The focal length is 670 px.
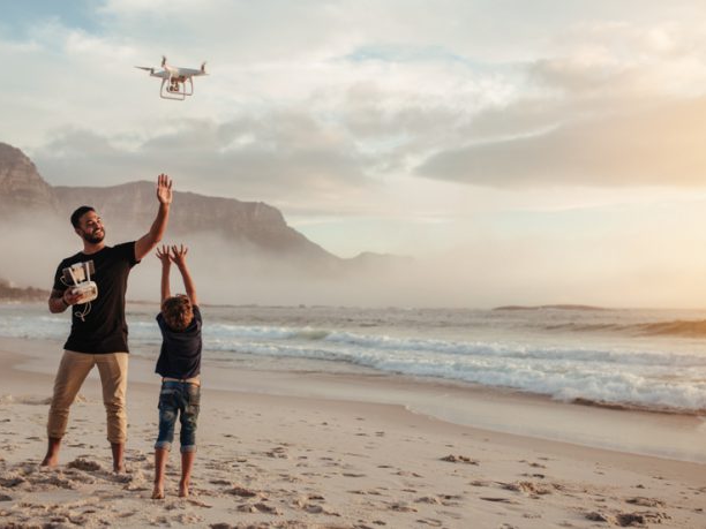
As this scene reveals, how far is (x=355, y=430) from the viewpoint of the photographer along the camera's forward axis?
8813 mm

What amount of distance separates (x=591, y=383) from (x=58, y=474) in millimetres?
11208

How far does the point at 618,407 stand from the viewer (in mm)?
12145

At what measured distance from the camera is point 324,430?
8.69 m

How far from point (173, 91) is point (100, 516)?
19.9 ft

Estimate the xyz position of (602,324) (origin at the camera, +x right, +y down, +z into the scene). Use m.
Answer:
(15.30, 3.70, 42.58)

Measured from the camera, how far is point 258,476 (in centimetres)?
566

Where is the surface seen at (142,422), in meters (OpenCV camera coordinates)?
(-2.67, 2.01, 8.30)

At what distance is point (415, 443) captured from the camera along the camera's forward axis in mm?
8087

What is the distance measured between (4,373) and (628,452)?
40.2 ft

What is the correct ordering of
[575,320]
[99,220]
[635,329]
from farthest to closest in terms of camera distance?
[575,320]
[635,329]
[99,220]

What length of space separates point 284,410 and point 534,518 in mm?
5931

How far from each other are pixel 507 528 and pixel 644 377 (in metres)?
12.0

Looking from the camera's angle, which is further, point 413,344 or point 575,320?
point 575,320

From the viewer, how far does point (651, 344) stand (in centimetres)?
2754

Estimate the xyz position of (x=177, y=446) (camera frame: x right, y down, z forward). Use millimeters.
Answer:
(-1854, 1922, 6918)

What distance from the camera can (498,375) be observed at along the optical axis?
15659 millimetres

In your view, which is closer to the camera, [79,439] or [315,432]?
[79,439]

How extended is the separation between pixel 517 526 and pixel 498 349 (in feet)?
64.0

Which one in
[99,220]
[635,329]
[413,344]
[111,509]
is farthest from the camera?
[635,329]

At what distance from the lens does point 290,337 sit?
112 ft

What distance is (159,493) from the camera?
15.2 feet

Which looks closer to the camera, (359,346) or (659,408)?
(659,408)
